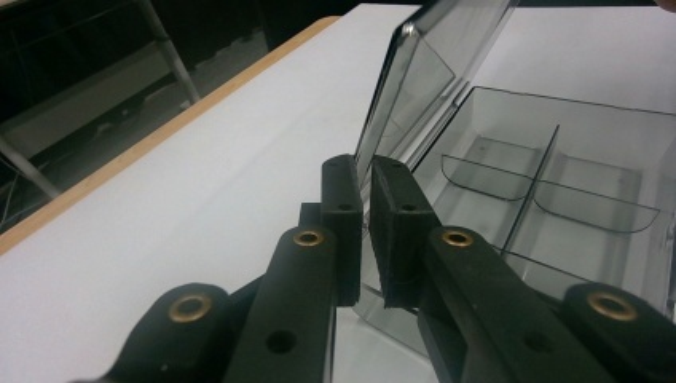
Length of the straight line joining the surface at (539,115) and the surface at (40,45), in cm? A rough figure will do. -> 180 centimeters
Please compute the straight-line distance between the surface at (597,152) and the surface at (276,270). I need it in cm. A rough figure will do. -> 26 centimeters
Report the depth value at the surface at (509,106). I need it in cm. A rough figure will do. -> 25 centimeters
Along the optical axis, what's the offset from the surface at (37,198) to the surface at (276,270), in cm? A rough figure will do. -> -142 centimeters
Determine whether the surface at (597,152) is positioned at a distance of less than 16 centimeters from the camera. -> No
